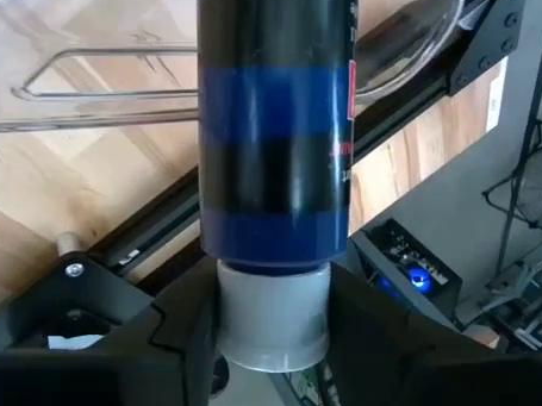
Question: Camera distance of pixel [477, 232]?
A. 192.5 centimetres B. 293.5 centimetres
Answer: B

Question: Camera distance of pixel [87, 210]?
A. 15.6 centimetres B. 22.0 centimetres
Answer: B

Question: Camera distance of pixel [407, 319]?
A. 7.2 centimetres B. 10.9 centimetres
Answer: A

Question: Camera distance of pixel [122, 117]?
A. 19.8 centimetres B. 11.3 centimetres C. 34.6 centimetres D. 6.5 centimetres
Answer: A

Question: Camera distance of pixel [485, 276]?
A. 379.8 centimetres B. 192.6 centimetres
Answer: A

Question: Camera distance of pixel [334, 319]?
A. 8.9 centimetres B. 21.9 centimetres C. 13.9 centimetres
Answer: A

